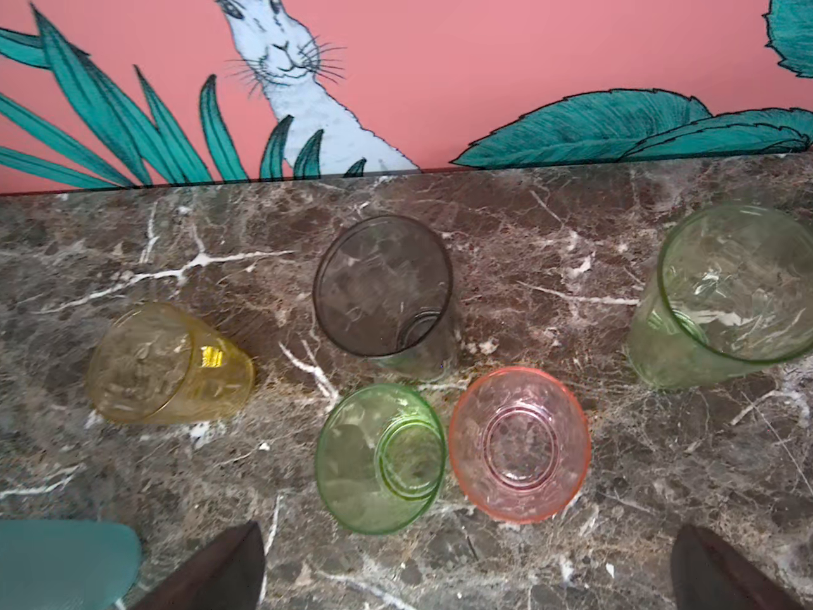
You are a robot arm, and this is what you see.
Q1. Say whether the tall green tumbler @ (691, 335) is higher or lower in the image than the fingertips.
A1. higher

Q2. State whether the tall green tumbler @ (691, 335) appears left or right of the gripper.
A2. right

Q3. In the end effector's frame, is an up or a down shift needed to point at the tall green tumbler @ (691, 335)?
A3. down

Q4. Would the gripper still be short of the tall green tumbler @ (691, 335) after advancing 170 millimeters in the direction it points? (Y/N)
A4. N

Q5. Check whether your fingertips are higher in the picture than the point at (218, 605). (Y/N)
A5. Y

